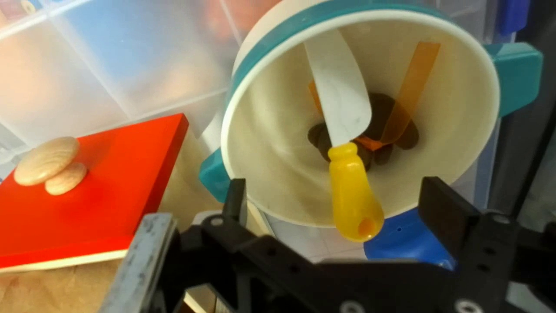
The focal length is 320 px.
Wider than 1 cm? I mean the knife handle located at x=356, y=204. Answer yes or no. yes
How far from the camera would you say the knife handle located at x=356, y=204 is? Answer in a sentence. I'd say 16.9 cm.
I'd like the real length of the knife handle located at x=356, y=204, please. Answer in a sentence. It's about 5.4 cm long.
